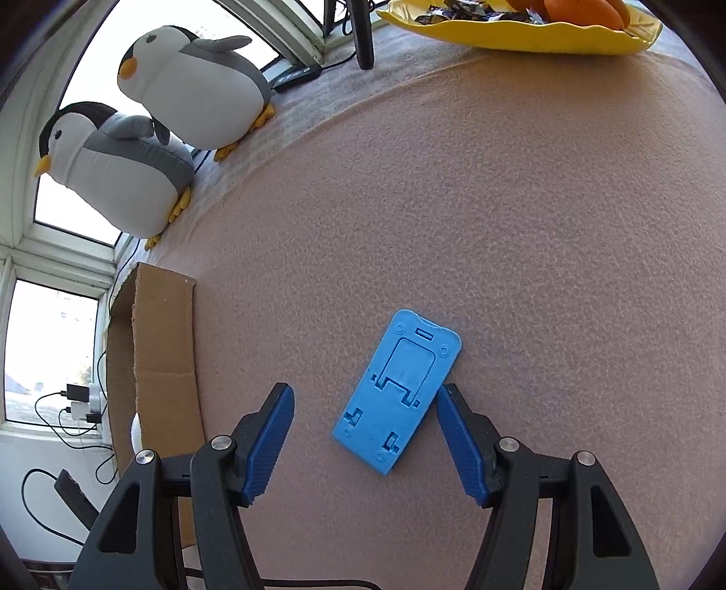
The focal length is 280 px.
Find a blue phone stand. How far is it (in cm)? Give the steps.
Pixel: (396, 391)
Endpoints: (363, 373), (428, 408)
Span in pixels = sqrt((428 - 363)**2 + (408 - 373)**2) = 74 px
Actual span ~ 3.4 cm
Depth = focal length * actual span / span in pixels = 280 * 3.4 / 74 = 12.9 cm
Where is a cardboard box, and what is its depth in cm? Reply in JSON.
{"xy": [166, 359], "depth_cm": 19.1}
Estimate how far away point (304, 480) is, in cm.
14.9
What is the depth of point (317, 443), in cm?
14.9
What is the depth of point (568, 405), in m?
0.094
